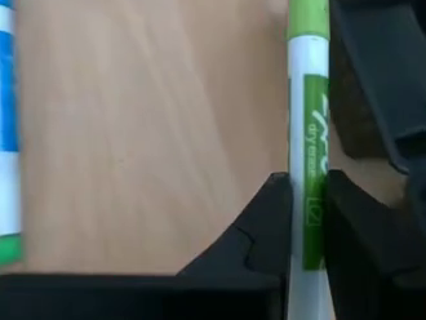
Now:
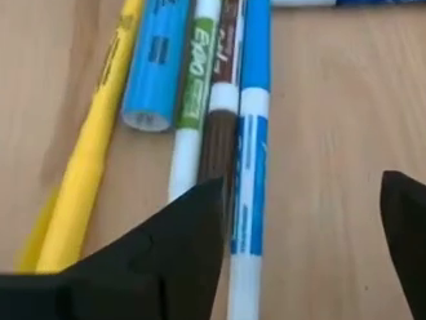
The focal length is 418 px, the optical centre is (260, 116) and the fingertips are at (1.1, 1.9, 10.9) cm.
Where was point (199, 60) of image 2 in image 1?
out of view
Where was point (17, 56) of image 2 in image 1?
out of view
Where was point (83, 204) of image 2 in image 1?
out of view
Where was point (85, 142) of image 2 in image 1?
out of view
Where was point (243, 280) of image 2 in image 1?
[1, 172]
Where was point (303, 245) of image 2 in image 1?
[63, 137]
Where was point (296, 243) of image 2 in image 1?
[56, 136]
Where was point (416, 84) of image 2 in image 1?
out of view
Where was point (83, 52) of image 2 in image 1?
out of view
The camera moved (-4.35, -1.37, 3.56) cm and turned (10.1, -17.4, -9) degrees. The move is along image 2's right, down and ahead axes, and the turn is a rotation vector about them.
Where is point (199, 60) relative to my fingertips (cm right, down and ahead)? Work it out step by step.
Same point in image 1: out of view, so can't triangulate
Depth ≈ 15.8 cm
Right of the camera = (x − centre x) × depth ÷ focal length = (199 − 260) × 15.8 ÷ 418 = -2.3 cm
Down from the camera = (y − centre y) × depth ÷ focal length = (60 − 116) × 15.8 ÷ 418 = -2.1 cm
From the fingertips = (right, down, depth) − fingertips = (-2.3, -2.1, 15.8) − (1.1, 1.9, 10.9) = (-3.4, -4.0, 4.9) cm
Between the fingers? no
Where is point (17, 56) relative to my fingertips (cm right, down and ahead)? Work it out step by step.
Same point in image 1: out of view, so can't triangulate
Depth ≈ 16.2 cm
Right of the camera = (x − centre x) × depth ÷ focal length = (17 − 260) × 16.2 ÷ 418 = -9.4 cm
Down from the camera = (y − centre y) × depth ÷ focal length = (56 − 116) × 16.2 ÷ 418 = -2.3 cm
From the fingertips = (right, down, depth) − fingertips = (-9.4, -2.3, 16.2) − (1.1, 1.9, 10.9) = (-10.5, -4.2, 5.3) cm
Between the fingers? no
